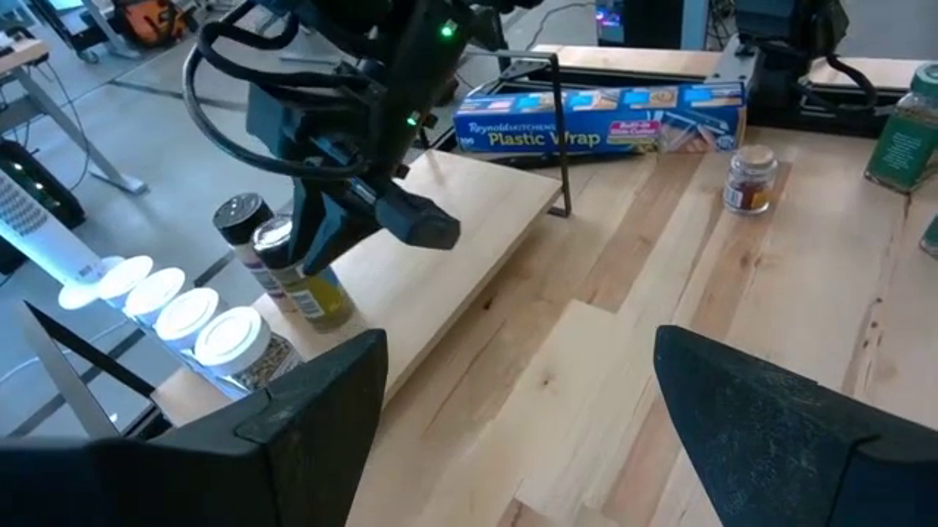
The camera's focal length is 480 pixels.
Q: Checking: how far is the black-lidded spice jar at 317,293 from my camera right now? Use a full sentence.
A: Looking through the camera, the black-lidded spice jar at 317,293 is about 39.5 cm away.
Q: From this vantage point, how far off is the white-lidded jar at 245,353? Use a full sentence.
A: In this image, the depth of the white-lidded jar at 245,353 is roughly 28.8 cm.
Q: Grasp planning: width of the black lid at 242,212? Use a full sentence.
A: Width-wise, the black lid at 242,212 comes in at 4.3 cm.
